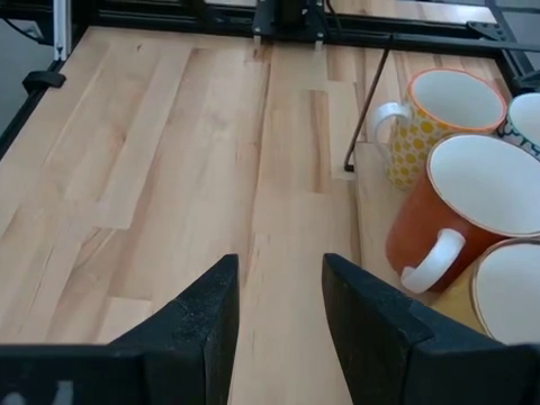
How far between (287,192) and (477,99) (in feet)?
0.719

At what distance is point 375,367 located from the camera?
0.074 meters

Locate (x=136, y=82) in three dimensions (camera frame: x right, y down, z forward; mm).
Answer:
(-208, -186, 557)

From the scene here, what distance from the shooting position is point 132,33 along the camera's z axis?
635 millimetres

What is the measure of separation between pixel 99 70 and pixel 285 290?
459 millimetres

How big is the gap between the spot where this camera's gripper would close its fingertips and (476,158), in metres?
0.234

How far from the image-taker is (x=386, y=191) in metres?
0.408

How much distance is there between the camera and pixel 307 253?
1.336 feet

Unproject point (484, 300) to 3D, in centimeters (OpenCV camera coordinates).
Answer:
(12.5, 5.8, 21.8)

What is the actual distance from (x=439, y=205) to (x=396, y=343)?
220 mm

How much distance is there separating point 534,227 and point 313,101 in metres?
0.370

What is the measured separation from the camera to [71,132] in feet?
1.596

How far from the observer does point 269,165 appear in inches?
18.84

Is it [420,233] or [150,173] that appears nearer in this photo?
[420,233]

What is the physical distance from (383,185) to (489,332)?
225 millimetres

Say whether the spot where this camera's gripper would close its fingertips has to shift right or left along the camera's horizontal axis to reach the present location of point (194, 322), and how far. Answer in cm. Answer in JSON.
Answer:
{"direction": "left", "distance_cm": 1.8}

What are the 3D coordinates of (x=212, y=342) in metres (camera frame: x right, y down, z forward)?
(-0.010, 0.025, 0.064)

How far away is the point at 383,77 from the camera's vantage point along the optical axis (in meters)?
0.611

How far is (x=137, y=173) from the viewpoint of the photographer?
454 millimetres

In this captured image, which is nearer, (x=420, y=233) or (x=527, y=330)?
(x=527, y=330)

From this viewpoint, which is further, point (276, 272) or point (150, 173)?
point (150, 173)

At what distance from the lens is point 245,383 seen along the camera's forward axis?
32.6 centimetres

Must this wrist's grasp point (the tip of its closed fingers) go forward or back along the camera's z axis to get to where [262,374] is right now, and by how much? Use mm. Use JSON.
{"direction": "forward", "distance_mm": 222}

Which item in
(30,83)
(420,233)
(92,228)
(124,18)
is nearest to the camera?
(420,233)

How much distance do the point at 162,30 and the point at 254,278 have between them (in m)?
0.500

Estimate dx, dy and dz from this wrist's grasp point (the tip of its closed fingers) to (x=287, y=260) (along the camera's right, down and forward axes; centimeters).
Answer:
(1.4, 4.4, 29.1)

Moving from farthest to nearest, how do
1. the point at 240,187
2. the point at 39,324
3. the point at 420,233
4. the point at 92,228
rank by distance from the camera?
the point at 240,187 → the point at 92,228 → the point at 39,324 → the point at 420,233
